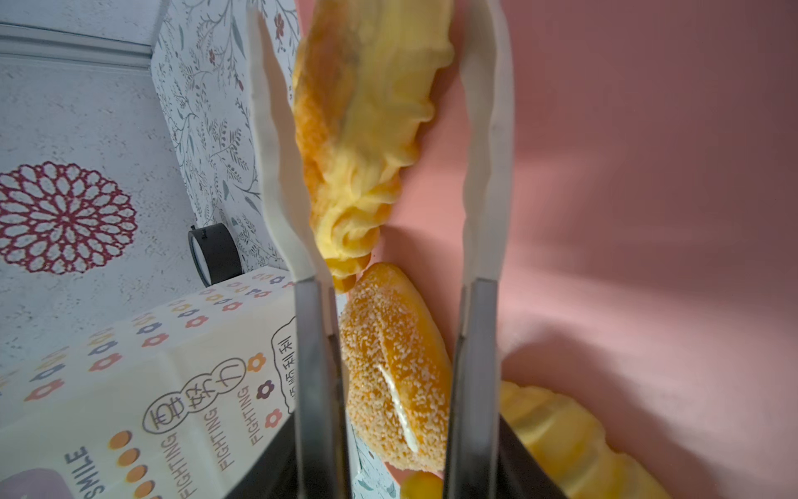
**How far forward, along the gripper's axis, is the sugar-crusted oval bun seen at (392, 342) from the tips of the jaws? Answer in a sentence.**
Projected onto the approach axis, the distance from the fingertips to the sugar-crusted oval bun seen at (392, 342) comes to 3.5 cm.

